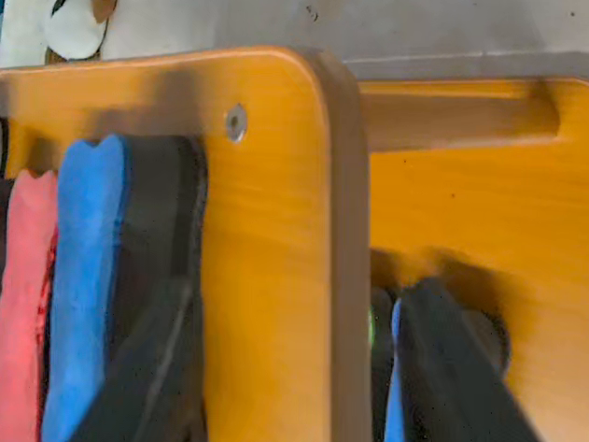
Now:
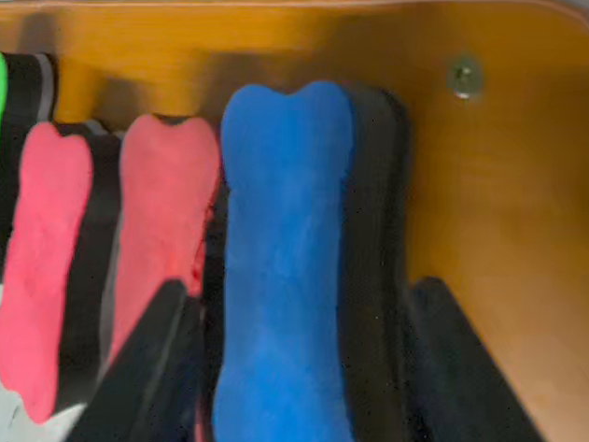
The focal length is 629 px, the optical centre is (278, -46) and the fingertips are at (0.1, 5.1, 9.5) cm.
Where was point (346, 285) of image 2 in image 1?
[122, 315]
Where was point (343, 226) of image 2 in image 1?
[114, 262]
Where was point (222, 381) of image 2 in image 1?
[47, 406]
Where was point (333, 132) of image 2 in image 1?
[114, 179]
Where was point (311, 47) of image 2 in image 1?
[150, 101]
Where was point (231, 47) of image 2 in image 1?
[108, 104]
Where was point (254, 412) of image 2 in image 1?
[63, 430]
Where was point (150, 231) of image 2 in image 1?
[20, 273]
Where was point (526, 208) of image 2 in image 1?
[274, 241]
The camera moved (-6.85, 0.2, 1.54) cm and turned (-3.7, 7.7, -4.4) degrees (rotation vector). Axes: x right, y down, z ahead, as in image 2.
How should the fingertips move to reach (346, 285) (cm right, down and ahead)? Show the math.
Same point in image 1: (122, 315)
Lens distortion: small
Without the rotation = (122, 315) rotated by (3.7, -7.7, 4.4) degrees = (9, 262)
Shift in x = 9 - 346 = -337 px
Pixels from centre = 9 - 278 = -269 px
Depth = (focal length * move right - pixels from centre * move ahead) / shift = (629 * (-6.85) - (-269) * 1.54) / (-337) = (-4308.65 - (-414.26)) / (-337) = -3894.39 / (-337) = 11.6 cm
Right of the camera ~ 1.2 cm
Down from the camera ~ 5.7 cm
From the fingertips = (right, down, depth) - fingertips = (1.2, 5.7, 11.6) - (0.1, 5.1, 9.5) = (1.1, 0.6, 2.1) cm
Between the fingers? no
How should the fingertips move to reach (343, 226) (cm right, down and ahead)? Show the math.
Same point in image 1: (114, 262)
Lens distortion: small
Without the rotation = (114, 262) rotated by (3.7, -7.7, 4.4) degrees = (4, 209)
Shift in x = 4 - 343 = -339 px
Pixels from centre = 4 - 278 = -274 px
Depth = (focal length * move right - pixels from centre * move ahead) / shift = (629 * (-6.85) - (-274) * 1.54) / (-339) = (-4308.65 - (-421.96)) / (-339) = -3886.69 / (-339) = 11.5 cm
Right of the camera ~ 1.2 cm
Down from the camera ~ 4.7 cm
From the fingertips = (right, down, depth) - fingertips = (1.2, 4.7, 11.5) - (0.1, 5.1, 9.5) = (1.1, -0.4, 2.0) cm
Between the fingers? no
